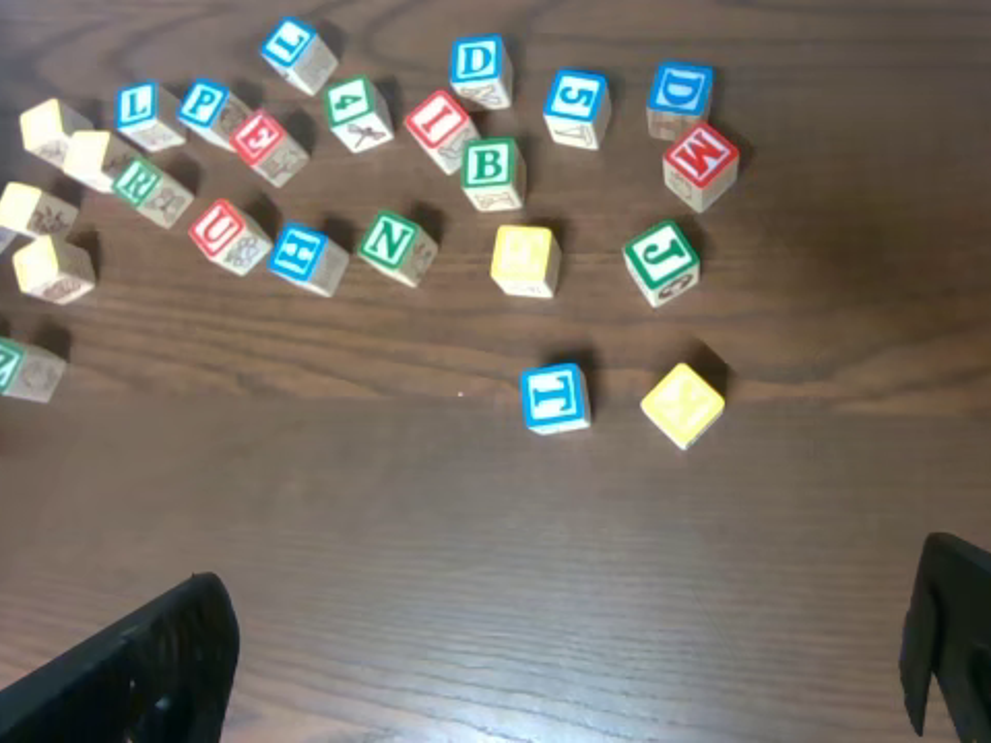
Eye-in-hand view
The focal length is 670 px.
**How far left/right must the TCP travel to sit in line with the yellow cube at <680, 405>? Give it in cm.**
right: 6 cm

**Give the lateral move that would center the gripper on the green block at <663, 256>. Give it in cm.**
right: 6 cm

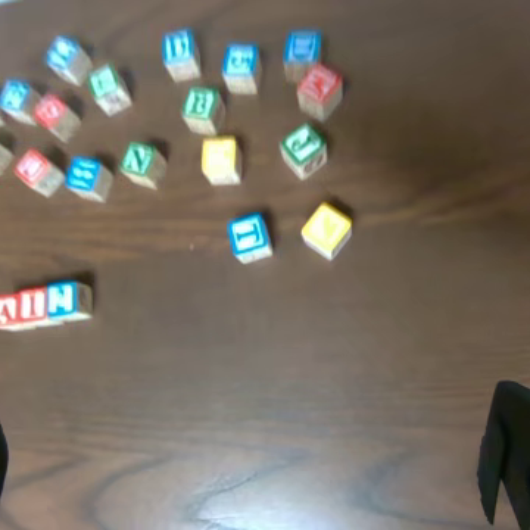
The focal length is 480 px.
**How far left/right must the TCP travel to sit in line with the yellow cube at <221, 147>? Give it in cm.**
left: 1 cm

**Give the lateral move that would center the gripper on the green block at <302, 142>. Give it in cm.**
right: 6 cm

